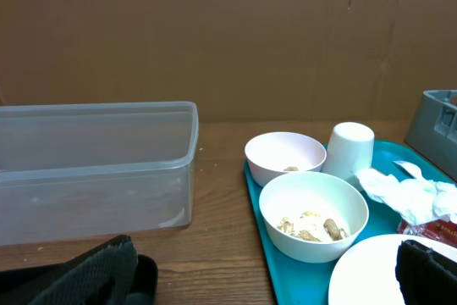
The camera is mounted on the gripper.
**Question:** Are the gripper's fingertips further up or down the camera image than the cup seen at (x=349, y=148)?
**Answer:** down

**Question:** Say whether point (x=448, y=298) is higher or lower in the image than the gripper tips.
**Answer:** lower

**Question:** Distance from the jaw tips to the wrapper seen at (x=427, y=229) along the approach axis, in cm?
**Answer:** approx. 16.5 cm

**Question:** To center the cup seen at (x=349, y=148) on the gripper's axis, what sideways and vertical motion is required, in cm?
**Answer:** 11.2 cm right / 8.7 cm down

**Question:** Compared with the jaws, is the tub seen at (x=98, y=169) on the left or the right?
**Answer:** left

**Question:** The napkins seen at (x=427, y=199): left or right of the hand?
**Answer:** right

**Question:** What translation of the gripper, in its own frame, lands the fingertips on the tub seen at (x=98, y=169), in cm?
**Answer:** 16.3 cm left / 5.8 cm down / 15.9 cm forward

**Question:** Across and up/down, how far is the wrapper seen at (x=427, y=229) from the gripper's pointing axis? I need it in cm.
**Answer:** 17.8 cm right / 13.6 cm down

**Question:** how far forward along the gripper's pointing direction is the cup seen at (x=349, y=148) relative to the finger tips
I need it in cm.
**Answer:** approx. 26.9 cm

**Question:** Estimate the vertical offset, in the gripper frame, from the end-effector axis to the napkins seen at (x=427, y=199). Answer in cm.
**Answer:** 11.6 cm down

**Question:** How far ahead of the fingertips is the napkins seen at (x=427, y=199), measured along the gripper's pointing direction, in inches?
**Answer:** approx. 7.6 in

